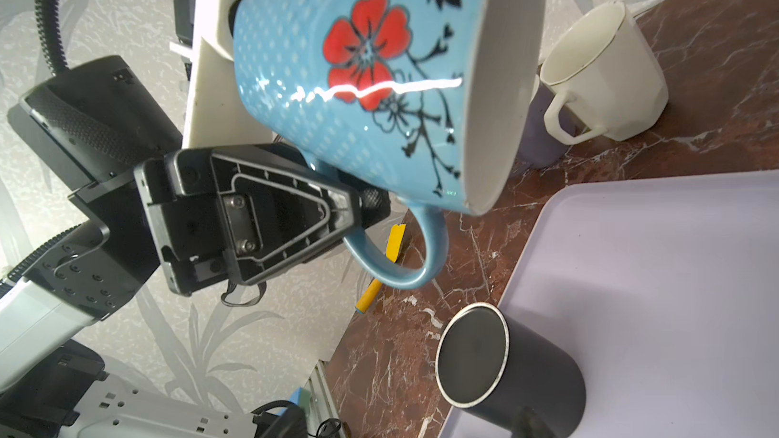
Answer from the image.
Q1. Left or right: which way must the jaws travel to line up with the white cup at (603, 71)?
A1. Right

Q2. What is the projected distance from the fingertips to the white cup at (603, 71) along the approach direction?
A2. 260 millimeters

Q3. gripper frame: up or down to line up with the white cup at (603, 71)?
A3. Up

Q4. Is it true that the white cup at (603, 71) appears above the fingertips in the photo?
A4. Yes

